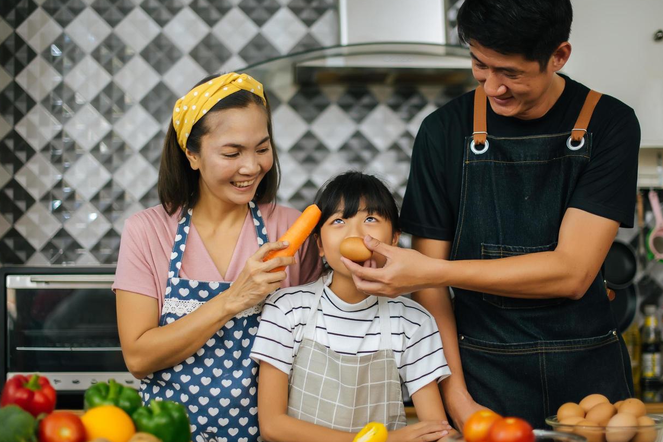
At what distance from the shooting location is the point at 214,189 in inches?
61.1

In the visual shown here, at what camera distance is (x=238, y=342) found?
151 centimetres

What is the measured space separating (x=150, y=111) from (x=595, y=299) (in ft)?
6.69

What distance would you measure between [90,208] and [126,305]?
158 cm

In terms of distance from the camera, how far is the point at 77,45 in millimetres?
2961

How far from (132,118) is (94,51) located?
318mm

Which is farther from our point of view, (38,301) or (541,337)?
(38,301)

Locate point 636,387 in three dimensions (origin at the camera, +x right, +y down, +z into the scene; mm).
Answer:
(1192, 650, 2728)

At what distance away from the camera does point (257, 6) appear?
3.00 m

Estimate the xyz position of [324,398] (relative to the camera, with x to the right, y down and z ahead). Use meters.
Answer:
(-0.01, 0.36, 1.43)

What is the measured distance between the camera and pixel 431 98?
3.02 m

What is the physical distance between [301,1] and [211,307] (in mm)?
1946

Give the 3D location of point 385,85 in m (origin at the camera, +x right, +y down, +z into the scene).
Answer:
(0.23, -0.57, 3.01)

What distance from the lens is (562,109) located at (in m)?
1.56

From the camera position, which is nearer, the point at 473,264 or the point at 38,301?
the point at 473,264

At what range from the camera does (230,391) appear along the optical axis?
58.2 inches

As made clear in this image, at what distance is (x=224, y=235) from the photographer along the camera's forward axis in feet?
5.35

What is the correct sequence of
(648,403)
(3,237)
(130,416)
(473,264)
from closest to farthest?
(130,416) → (473,264) → (648,403) → (3,237)

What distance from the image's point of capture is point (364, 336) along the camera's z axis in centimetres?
149

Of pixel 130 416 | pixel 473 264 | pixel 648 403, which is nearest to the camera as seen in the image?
pixel 130 416

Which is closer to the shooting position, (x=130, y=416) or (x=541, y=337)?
(x=130, y=416)

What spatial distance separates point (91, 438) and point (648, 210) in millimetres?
2694

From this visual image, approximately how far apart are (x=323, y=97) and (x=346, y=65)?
1.15 ft
